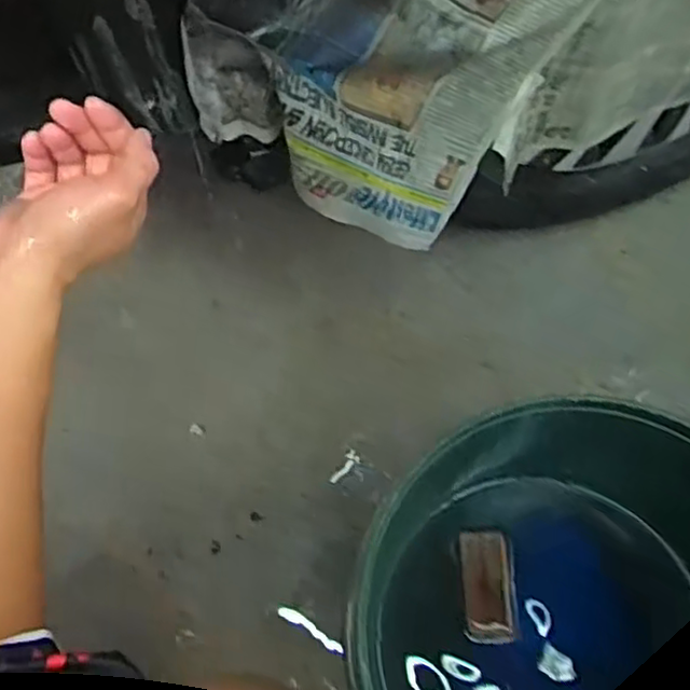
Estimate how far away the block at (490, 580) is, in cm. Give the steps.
Edges: (483, 530), (492, 644)
True span ≈ 9.4 cm
Span in the image = √((492 - 483)² + (644 - 530)²) = 114 px
Focal length ≈ 750 px
Distance from the camera = focal length · true span / span in the image = 750 · 9.4 / 114 = 61.8 cm
